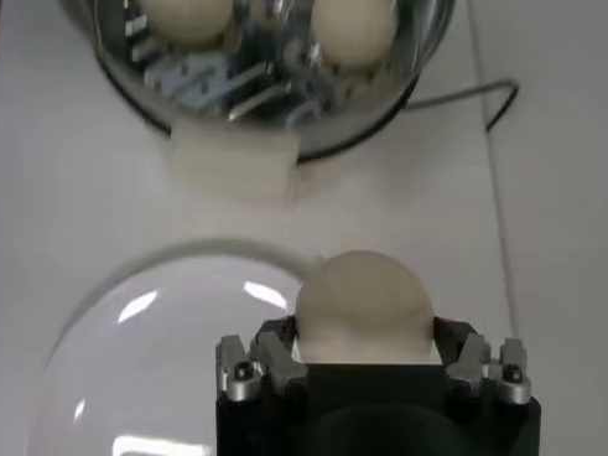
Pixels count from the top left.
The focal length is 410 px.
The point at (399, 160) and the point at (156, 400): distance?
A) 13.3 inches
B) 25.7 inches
A
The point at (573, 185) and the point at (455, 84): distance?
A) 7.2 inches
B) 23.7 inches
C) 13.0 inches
A
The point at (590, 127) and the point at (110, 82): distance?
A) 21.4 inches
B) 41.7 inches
A
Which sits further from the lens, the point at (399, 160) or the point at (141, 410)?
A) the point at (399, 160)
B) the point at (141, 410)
A
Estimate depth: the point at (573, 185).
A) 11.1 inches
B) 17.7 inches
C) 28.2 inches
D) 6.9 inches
B
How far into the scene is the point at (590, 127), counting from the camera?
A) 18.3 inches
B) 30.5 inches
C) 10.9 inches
A
